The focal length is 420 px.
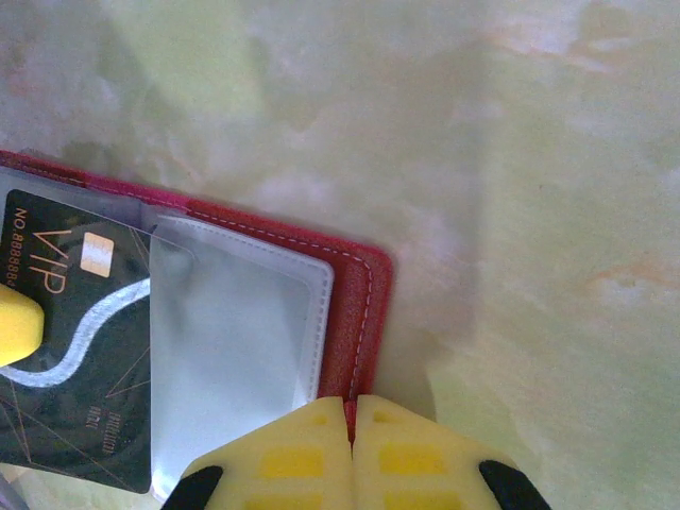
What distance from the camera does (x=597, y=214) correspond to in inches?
2.68

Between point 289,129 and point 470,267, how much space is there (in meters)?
0.049

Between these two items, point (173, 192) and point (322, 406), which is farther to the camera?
point (173, 192)

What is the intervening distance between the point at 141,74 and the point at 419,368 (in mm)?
104

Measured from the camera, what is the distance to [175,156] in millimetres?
111

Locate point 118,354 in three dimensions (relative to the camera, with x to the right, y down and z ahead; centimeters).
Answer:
(-6.5, 2.9, 12.0)

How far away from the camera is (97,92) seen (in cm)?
12.1

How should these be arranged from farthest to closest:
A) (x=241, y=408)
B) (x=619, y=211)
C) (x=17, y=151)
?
(x=17, y=151)
(x=241, y=408)
(x=619, y=211)

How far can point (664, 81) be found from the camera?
0.200 ft

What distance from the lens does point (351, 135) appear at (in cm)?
8.6

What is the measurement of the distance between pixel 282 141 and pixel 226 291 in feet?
0.126

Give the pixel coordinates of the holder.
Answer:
(356, 308)

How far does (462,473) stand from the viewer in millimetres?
60

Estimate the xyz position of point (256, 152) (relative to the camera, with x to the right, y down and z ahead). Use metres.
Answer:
(-0.021, -0.024, 0.098)

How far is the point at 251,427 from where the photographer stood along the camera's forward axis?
106mm

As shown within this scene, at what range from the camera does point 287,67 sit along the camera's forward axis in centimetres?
9.0

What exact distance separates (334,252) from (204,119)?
4.9cm
